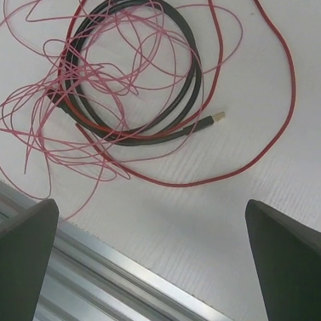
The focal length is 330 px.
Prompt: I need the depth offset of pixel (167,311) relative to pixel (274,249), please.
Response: 19.2 cm

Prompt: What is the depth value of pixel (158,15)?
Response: 32.2 cm

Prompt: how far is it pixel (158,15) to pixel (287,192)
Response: 20.5 cm

